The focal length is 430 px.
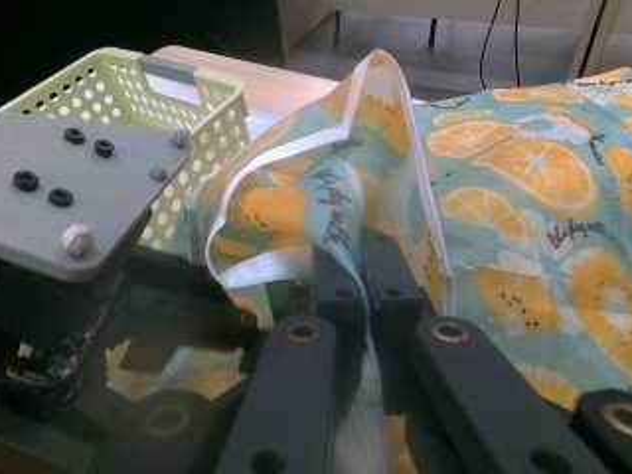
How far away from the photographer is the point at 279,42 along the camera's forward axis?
1.571 m

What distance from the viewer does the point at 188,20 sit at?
1.280m

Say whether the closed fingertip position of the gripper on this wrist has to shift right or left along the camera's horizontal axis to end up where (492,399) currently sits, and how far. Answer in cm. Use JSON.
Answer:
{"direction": "right", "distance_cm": 2.0}

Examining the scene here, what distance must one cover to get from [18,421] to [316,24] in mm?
2204

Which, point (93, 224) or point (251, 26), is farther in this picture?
point (251, 26)

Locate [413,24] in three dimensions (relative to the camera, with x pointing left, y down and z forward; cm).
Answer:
(-42.7, -93.0, 187.7)

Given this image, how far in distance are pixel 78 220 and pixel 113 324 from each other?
72 mm

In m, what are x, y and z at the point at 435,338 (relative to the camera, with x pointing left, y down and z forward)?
(-0.023, 0.019, 0.082)

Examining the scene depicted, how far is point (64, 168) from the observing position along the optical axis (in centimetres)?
8.5

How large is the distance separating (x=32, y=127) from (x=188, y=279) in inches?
3.44

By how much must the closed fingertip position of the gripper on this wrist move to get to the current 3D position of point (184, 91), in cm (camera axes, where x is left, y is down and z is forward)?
(15.5, -17.1, 36.5)

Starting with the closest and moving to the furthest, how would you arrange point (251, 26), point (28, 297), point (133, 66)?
point (28, 297) → point (133, 66) → point (251, 26)

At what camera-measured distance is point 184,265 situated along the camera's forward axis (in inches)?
6.58

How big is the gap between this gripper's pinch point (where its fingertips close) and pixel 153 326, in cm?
8.4

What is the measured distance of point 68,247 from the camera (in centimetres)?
7.2

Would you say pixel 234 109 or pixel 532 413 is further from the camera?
pixel 234 109

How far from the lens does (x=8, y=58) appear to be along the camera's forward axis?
883 millimetres

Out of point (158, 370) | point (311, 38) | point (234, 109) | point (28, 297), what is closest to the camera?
point (28, 297)

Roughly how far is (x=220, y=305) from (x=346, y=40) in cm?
195.8

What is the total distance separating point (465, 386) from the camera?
69 mm

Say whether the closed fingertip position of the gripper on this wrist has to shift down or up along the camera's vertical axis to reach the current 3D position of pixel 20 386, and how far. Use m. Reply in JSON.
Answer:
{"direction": "down", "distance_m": 0.023}

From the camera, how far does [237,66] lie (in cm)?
56.7

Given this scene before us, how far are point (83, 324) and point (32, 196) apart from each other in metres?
0.043

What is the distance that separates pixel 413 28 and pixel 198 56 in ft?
5.001

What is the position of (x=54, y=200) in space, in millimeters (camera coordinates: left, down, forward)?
(48, -7, 78)

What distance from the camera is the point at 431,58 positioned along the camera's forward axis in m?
1.683

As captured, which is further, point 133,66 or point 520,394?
point 133,66
